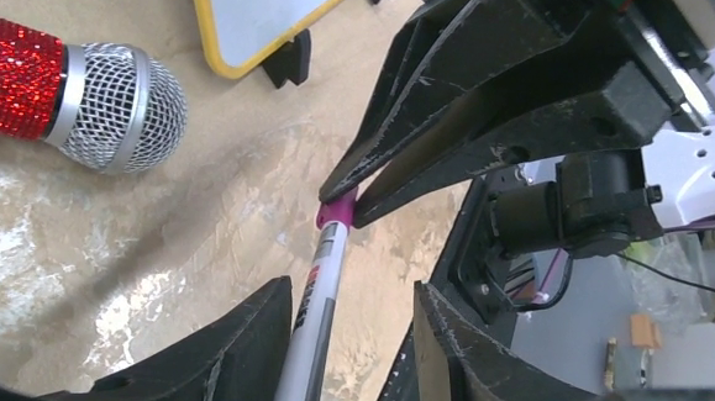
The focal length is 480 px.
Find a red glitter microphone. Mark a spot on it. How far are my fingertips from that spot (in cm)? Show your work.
Where the fingertips would meet: pixel (351, 294), depth ≈ 14.8 cm
Red glitter microphone: pixel (103, 103), depth ≈ 16.6 cm
Forward = object depth - fingertip depth = 16.6 - 14.8 = 1.8 cm
Right of the fingertips ≈ -8.8 cm
Down from the fingertips ≈ -6.3 cm
Total distance = √(forward² + right² + down²) = √(1.8² + (-8.8)² + (-6.3)²) = 11.0 cm
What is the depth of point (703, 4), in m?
0.106
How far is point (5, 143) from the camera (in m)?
0.180
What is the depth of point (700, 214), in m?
0.347
